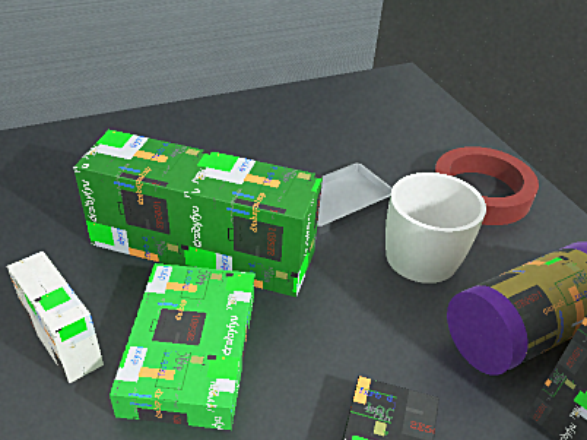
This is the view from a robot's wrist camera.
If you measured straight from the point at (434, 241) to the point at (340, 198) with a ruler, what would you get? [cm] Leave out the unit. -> 15
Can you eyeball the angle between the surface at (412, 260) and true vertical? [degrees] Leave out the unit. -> 8
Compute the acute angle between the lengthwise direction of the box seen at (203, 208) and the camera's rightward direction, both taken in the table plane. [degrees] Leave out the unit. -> 16
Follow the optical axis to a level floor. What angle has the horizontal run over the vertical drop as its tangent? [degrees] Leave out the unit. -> 50
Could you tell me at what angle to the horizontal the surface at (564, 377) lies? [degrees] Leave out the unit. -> 90
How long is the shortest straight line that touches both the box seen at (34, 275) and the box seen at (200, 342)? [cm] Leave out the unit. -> 2
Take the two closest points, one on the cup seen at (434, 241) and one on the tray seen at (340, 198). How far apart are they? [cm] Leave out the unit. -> 4
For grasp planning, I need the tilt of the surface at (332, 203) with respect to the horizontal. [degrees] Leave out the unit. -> 0
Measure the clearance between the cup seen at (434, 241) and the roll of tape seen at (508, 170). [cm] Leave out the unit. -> 4
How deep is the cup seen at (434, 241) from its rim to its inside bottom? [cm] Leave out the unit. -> 7
